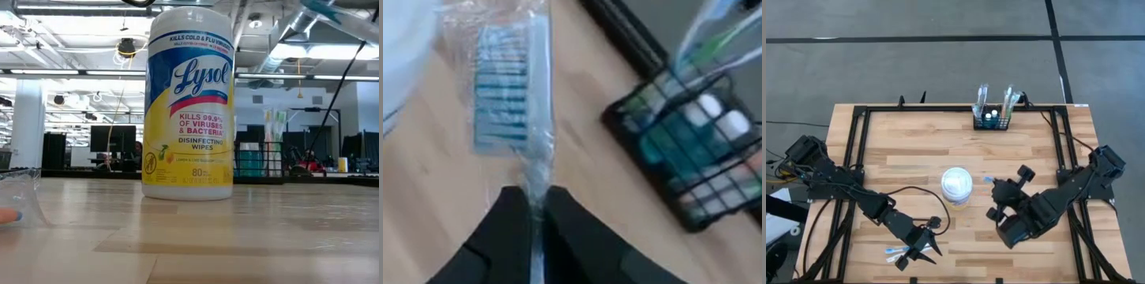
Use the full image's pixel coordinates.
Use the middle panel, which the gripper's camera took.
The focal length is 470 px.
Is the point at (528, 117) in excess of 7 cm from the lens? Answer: Yes
